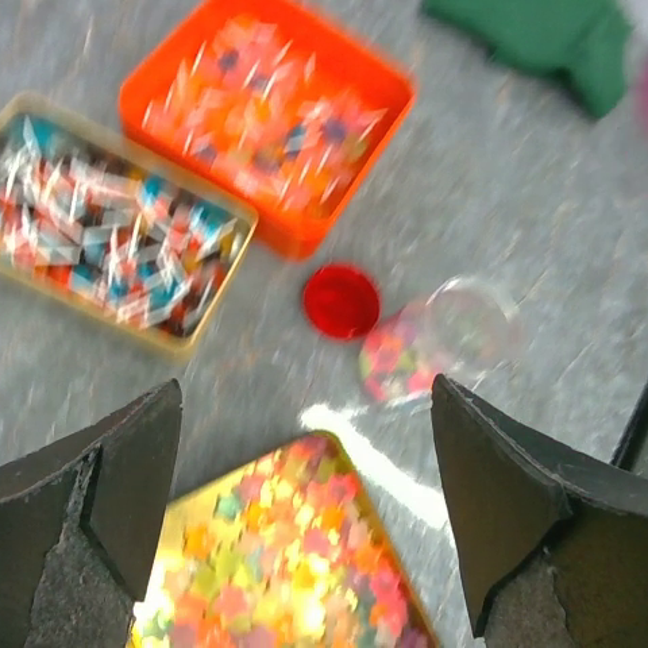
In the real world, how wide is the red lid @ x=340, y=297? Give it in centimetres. About 6.3cm
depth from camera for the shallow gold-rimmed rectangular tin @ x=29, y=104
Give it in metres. About 0.382m
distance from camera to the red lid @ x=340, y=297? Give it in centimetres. About 43.4cm
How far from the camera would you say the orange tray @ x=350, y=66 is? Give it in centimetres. About 47.1cm
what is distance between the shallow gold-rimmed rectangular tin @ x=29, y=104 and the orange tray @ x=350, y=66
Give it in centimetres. About 26.6cm
